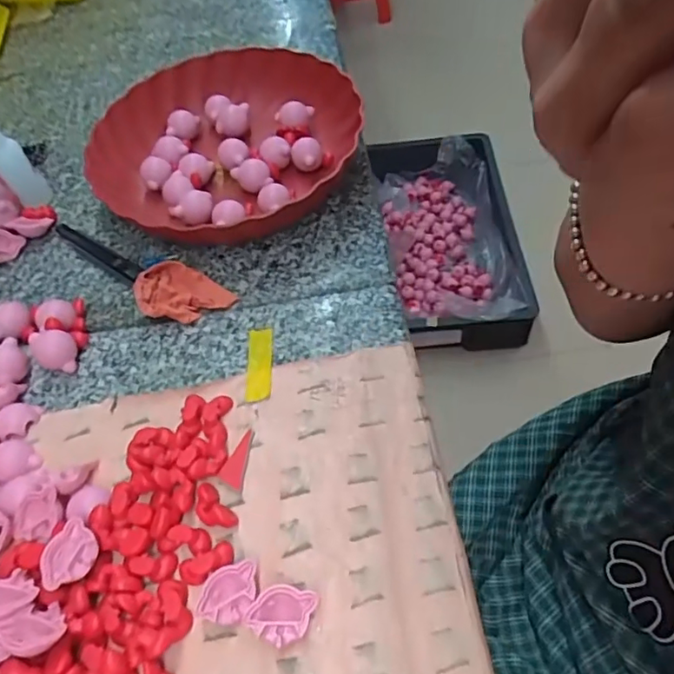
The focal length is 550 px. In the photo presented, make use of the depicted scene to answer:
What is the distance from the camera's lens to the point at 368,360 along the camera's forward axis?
1.266ft

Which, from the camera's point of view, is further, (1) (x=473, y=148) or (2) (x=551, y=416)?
(1) (x=473, y=148)

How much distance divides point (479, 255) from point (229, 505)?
1156 millimetres

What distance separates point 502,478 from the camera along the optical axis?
421 mm

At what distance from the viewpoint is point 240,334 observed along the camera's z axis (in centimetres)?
41.7

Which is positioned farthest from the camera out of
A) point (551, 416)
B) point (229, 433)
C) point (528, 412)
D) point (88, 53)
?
point (528, 412)

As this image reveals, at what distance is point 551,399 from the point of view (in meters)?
1.23

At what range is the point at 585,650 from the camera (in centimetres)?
32.7

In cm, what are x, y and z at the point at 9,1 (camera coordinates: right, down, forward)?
(-48.9, -50.2, 82.8)

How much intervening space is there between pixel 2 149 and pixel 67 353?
0.775 feet

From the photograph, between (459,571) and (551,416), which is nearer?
(459,571)

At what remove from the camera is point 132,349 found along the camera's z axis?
42.3cm

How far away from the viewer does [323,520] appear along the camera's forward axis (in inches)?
12.83

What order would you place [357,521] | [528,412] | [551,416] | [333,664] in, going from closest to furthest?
1. [333,664]
2. [357,521]
3. [551,416]
4. [528,412]

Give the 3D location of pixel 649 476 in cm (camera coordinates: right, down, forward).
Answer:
(15.0, 6.7, 26.6)

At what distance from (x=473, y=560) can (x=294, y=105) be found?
441 mm

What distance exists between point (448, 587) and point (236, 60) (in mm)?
534

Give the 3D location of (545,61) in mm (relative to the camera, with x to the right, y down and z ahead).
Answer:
(46, -60, 121)

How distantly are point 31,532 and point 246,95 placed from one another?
0.45 m

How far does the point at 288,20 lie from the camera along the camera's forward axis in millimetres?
700

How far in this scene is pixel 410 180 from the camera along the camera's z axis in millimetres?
1547

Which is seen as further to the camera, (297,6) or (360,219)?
(297,6)

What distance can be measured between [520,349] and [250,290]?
0.94 meters
